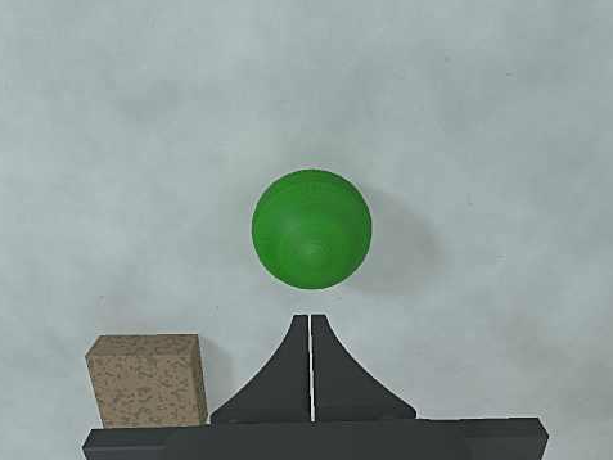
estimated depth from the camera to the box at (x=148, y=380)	276 millimetres
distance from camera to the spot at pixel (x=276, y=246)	200 millimetres
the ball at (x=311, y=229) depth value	194 millimetres
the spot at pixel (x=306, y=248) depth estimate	195 millimetres
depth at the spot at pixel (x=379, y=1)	215 millimetres
